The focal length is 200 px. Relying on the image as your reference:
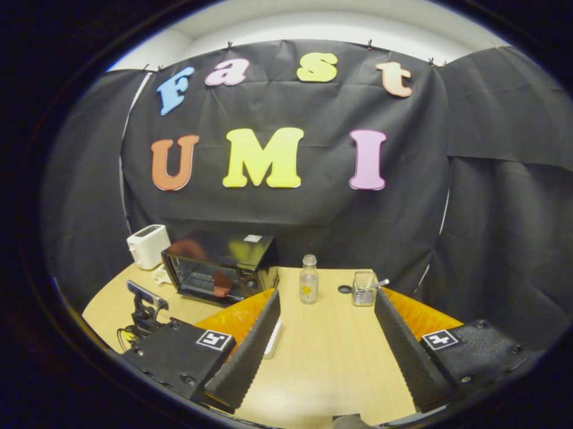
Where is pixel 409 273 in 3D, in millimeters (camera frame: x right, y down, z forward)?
(642, 366, 826)

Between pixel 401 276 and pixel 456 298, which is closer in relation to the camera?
pixel 456 298

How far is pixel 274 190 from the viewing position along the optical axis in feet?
2.730

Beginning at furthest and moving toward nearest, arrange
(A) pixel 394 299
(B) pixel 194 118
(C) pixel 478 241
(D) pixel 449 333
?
1. (B) pixel 194 118
2. (C) pixel 478 241
3. (A) pixel 394 299
4. (D) pixel 449 333

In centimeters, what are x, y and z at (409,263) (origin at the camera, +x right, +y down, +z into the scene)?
(62.3, 28.9, 81.4)

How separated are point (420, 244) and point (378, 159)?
1.734 ft

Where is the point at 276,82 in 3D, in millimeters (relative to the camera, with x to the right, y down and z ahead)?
(-88, -715, 717)

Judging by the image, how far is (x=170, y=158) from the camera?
0.832 m

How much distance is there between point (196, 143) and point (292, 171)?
0.511 metres

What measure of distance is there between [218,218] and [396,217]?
0.840 m

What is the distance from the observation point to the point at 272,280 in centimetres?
62.2

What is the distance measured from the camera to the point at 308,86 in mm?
706

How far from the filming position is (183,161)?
0.834 meters

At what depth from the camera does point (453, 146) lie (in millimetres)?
612

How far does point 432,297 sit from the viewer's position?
692mm

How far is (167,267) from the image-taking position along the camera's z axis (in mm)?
510

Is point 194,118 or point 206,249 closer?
point 206,249

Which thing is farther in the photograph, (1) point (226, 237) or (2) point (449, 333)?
(1) point (226, 237)

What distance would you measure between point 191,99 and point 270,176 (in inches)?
26.61

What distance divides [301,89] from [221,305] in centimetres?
103.8

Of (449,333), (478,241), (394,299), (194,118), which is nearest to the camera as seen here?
(449,333)

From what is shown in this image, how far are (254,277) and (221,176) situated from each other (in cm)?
56.3

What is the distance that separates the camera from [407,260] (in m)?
0.812
